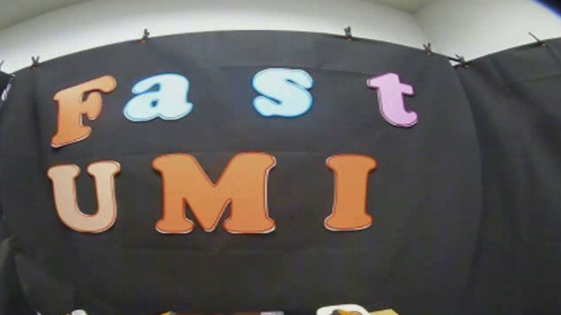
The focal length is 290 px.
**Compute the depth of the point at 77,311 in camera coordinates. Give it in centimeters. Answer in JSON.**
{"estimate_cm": 50.3}

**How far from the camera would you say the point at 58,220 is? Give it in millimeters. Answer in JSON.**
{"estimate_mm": 837}

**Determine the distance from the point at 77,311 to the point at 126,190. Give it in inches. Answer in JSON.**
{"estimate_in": 19.5}

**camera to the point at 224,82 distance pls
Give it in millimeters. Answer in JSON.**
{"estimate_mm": 987}

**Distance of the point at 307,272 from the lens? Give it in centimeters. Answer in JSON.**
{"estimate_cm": 88.9}

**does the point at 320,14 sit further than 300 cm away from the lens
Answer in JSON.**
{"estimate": false}

